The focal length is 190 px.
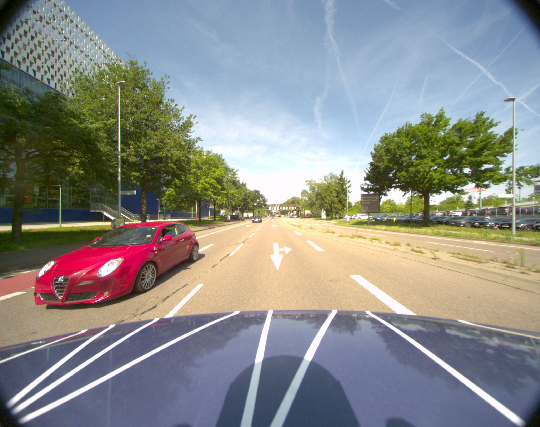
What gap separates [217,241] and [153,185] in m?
15.2

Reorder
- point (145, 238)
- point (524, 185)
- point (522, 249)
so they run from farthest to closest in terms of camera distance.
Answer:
point (524, 185) → point (522, 249) → point (145, 238)

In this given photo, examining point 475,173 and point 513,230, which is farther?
point 475,173

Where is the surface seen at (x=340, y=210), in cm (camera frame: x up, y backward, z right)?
(146, -5088, 1852)

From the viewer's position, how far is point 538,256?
779 cm

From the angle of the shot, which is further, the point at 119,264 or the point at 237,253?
the point at 237,253

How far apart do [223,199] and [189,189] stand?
5851mm

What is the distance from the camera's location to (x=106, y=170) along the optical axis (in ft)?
40.6

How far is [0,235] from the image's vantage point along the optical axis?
12.7 meters

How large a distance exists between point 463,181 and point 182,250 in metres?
25.3

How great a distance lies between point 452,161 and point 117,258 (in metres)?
26.0

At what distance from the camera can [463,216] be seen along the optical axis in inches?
1467

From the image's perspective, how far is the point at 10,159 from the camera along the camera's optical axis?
12700 mm

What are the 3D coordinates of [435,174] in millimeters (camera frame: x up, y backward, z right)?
(3825, -17534, 15212)

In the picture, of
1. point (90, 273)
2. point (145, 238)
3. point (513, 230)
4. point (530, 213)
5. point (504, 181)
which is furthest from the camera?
point (530, 213)

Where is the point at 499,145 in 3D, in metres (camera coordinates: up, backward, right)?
(7.21, -19.60, 23.59)

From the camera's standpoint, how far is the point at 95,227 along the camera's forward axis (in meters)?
20.2

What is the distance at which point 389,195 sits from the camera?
2929cm

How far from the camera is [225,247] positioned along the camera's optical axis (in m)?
9.92

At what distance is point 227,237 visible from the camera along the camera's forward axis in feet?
47.4

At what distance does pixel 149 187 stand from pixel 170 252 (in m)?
24.3

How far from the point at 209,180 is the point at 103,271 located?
101ft

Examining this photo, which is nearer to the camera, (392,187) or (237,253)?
(237,253)
